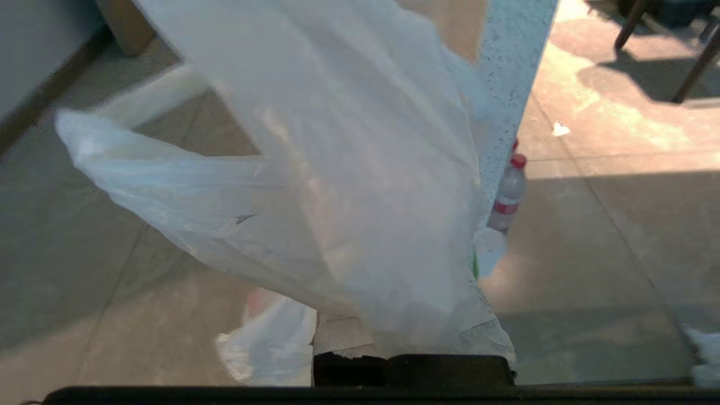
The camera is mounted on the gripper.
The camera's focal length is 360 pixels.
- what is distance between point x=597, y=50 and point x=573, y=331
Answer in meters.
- About 1.334 meters
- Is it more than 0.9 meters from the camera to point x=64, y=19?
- Yes
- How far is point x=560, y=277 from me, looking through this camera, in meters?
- About 0.828 meters
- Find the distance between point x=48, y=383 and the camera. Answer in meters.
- About 0.721 meters
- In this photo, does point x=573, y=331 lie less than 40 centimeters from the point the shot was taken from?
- No
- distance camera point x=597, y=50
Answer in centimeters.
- About 152.9 centimeters
